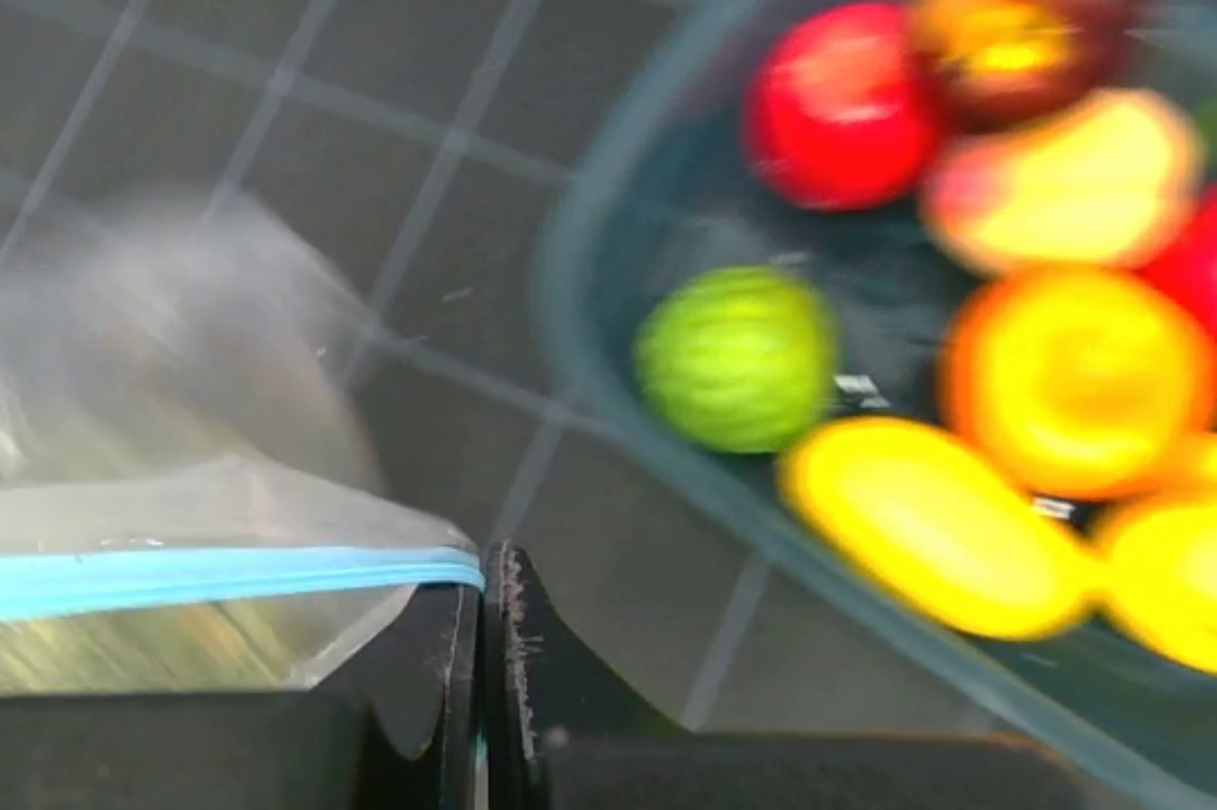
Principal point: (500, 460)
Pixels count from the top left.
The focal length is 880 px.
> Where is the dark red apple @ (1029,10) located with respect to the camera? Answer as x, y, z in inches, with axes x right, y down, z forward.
(6.6, -5.6, 10.8)
